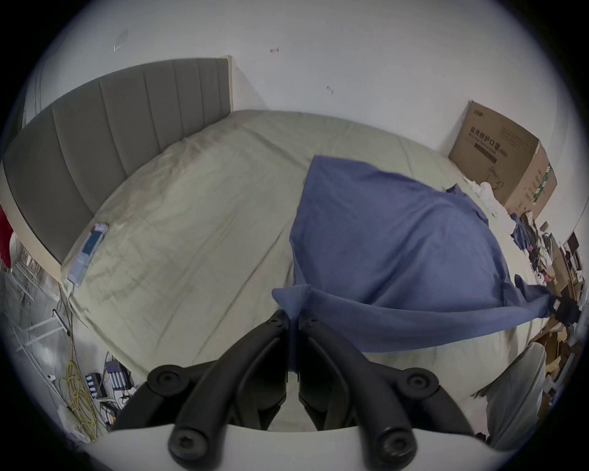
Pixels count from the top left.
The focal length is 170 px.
What distance is the surface at (348, 219) from the camera at (metres)? Leave out the unit. Answer: 0.279
Determine whether the surface at (371, 287) is located at a distance greater than 0.3 meters from the camera. Answer: no
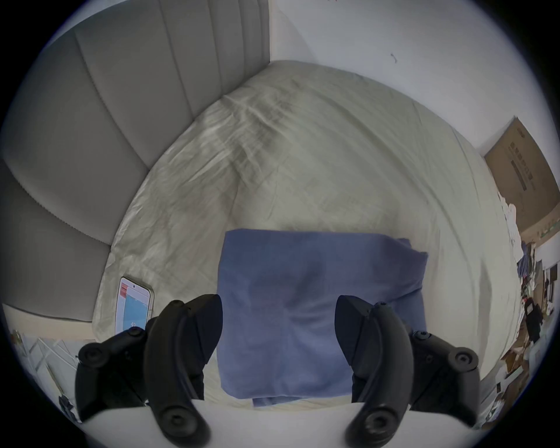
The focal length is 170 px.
What distance is the surface at (351, 324) from the camera at (metres)? Leave out the unit. Answer: 0.084
Determine whether the surface at (357, 129) is located at a distance greater than 0.6 meters from the camera. Answer: no
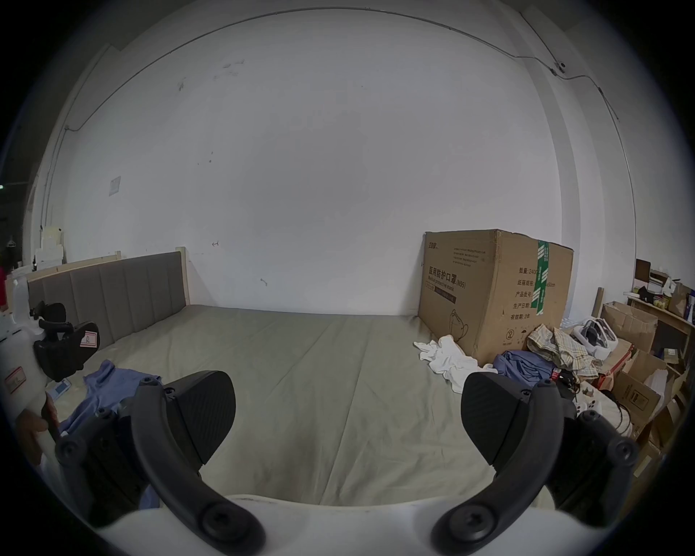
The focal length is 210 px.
What distance is the surface at (255, 165) from the camera at (metres)? Leave out the unit. Answer: 1.029
Determine whether the surface at (235, 287) is located at a distance greater than 2.6 meters from the camera. Answer: no
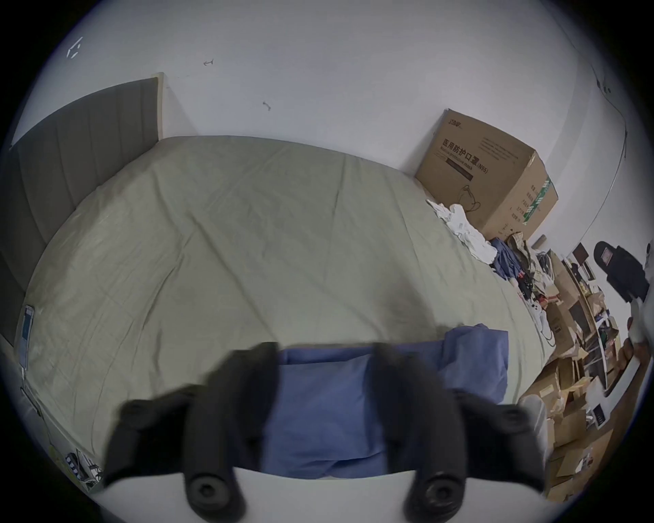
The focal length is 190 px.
What distance is the surface at (297, 200) from the camera at (metres)? Leave out the unit. Answer: 0.468
Determine whether the surface at (408, 326) is located at a distance greater than 0.49 meters from the camera. Answer: no
